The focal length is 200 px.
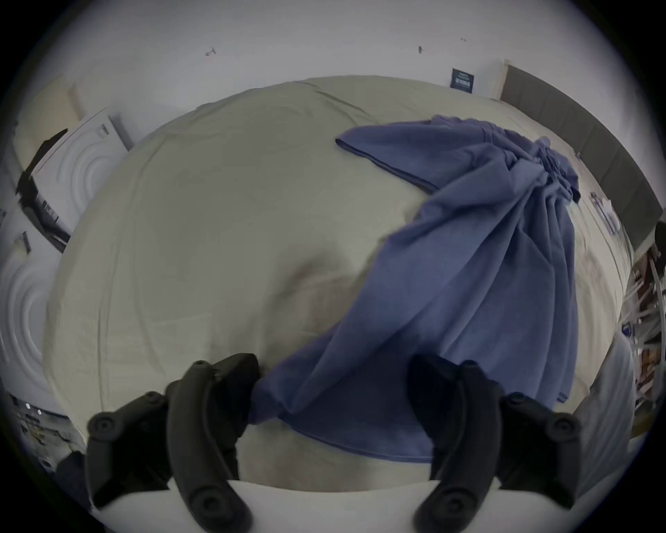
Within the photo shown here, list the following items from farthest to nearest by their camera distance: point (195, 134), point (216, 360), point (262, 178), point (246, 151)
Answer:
point (195, 134) → point (246, 151) → point (262, 178) → point (216, 360)

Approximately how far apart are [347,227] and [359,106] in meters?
0.28

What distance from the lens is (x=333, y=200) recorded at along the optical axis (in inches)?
6.10

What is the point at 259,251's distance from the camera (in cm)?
13.6

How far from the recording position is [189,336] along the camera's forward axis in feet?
0.36

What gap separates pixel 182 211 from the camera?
0.17 m

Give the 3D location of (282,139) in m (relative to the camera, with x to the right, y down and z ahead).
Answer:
(-0.065, -0.164, 0.213)

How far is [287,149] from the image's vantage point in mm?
199

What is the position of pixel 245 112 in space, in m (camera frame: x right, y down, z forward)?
(-0.185, -0.326, 0.304)

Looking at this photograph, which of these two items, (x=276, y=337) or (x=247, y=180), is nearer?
(x=276, y=337)

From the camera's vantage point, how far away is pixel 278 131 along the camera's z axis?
0.23 meters

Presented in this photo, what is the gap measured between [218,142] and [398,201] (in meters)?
0.29

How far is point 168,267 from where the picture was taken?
5.29 inches

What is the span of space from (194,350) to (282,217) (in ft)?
0.39

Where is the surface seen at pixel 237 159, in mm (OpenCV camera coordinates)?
(-117, -132, 200)

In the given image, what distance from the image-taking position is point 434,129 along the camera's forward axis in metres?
0.18

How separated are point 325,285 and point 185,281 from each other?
112 millimetres

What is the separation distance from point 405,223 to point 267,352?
0.427ft

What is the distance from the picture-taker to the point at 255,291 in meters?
0.12

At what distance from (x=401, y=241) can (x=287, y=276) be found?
7.7 centimetres

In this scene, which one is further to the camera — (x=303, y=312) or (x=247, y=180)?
(x=247, y=180)

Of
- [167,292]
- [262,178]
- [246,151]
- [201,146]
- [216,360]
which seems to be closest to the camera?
[216,360]

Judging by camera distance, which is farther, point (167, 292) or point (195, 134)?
point (195, 134)
